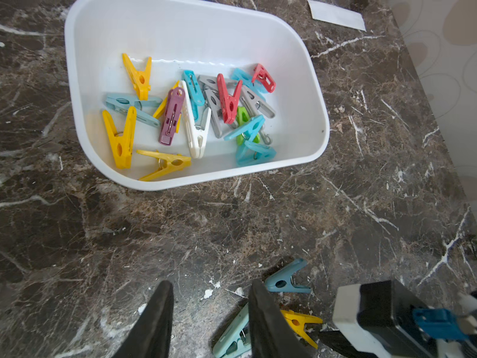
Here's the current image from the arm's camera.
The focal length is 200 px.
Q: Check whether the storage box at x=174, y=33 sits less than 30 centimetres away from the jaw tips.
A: Yes.
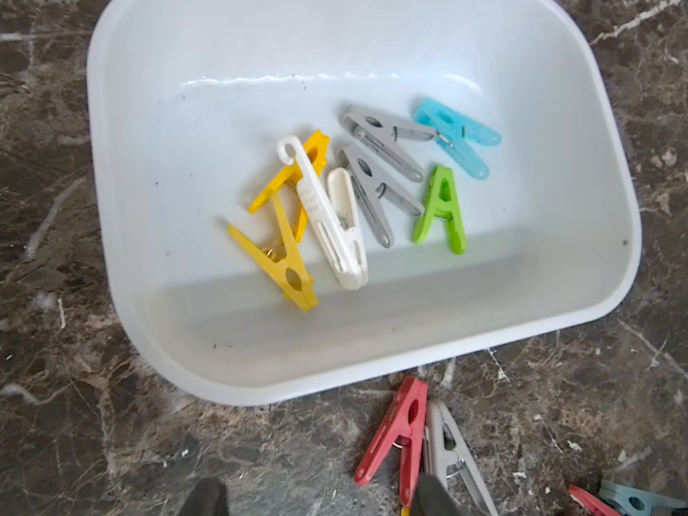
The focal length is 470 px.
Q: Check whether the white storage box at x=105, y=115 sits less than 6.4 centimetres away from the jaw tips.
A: No.
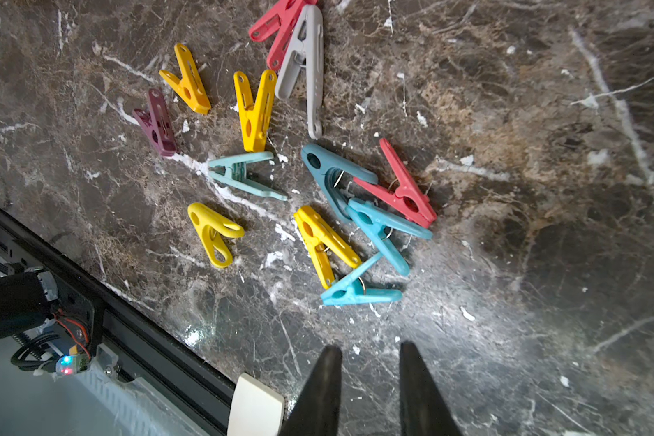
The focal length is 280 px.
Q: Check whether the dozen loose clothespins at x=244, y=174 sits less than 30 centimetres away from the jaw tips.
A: Yes.
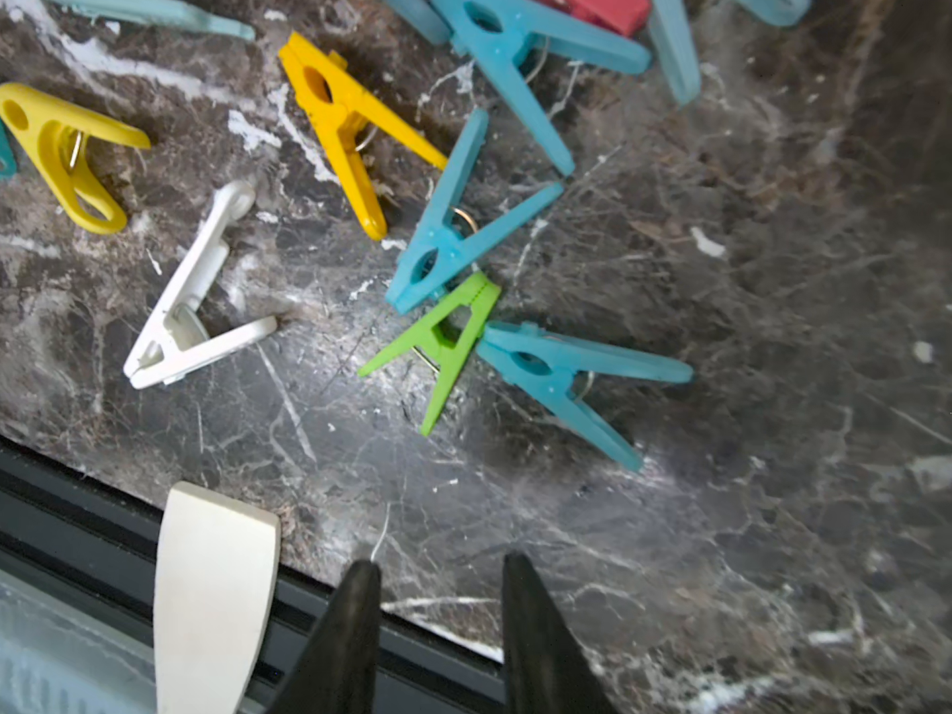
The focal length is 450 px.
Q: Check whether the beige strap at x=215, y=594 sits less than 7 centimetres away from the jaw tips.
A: No.
